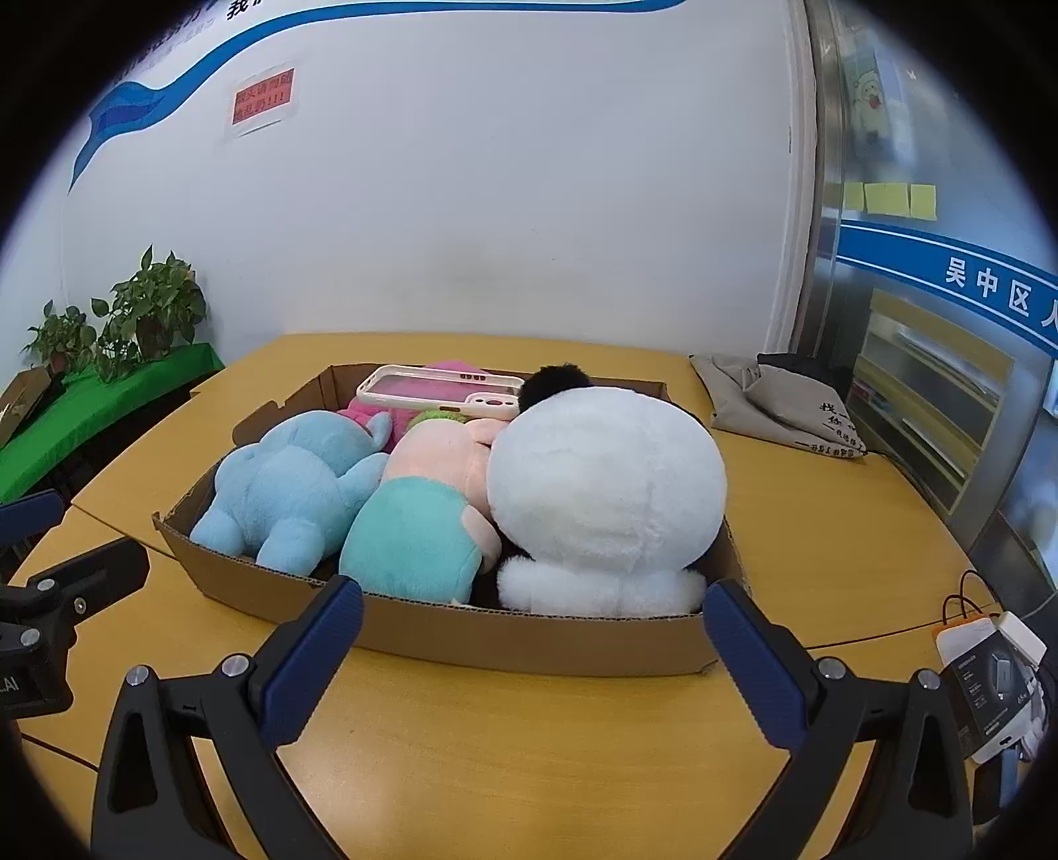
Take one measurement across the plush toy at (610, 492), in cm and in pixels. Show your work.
Real size ≈ 15.2 cm
Edges: (487, 486), (724, 498)
Size in the image = √((724 - 487)² + (498 - 486)²) = 237 px
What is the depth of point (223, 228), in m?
0.784
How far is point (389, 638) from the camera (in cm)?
23.8
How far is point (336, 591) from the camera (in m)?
0.093
